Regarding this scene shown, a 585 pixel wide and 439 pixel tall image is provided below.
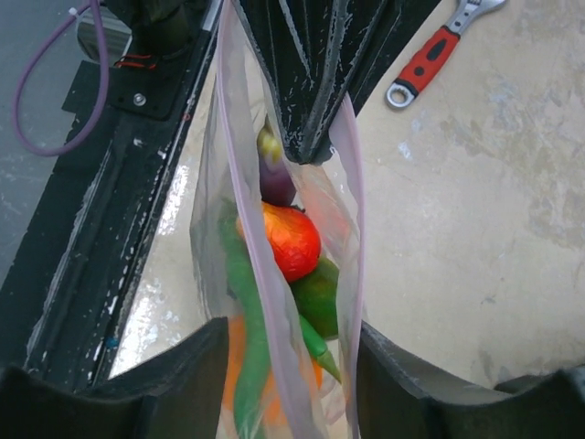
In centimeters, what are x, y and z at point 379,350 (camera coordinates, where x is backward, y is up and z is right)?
(-10.5, -3.5, 2.3)

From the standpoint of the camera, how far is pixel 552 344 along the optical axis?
1.384ft

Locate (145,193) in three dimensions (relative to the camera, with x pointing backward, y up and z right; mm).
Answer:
(-432, 28, -159)

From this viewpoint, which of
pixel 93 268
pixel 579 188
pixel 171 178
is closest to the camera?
pixel 93 268

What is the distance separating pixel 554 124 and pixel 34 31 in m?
0.641

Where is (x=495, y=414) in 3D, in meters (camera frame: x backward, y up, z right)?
(-0.049, -0.024, 0.025)

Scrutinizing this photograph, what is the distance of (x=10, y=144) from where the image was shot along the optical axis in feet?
1.406

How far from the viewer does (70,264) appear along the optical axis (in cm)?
40.4

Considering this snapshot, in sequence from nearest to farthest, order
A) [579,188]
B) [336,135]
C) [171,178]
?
[336,135] → [171,178] → [579,188]

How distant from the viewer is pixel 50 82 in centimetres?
45.1

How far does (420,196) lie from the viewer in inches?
17.92

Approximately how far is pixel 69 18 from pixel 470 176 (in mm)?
512

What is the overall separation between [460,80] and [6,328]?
57.6 cm

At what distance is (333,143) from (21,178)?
41.3 cm

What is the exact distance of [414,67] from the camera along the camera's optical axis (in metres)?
0.482

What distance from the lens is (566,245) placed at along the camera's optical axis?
1.485 feet

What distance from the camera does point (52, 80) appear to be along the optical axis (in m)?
0.451

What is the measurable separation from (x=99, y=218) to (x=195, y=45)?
0.767 ft

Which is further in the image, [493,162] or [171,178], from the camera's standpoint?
[493,162]

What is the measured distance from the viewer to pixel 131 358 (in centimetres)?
39.1

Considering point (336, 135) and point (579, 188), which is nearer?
point (336, 135)

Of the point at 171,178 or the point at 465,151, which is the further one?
the point at 465,151

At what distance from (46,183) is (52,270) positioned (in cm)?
9.5
